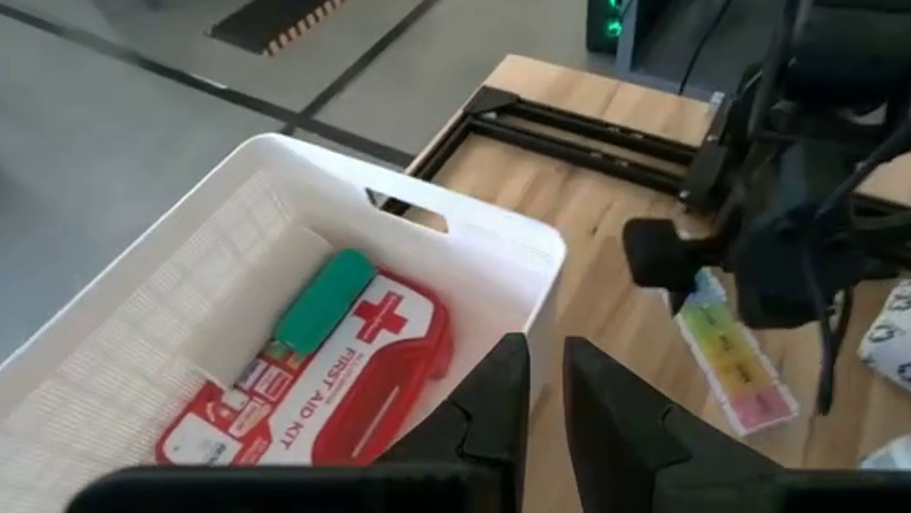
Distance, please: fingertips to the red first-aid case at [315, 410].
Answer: 378 mm
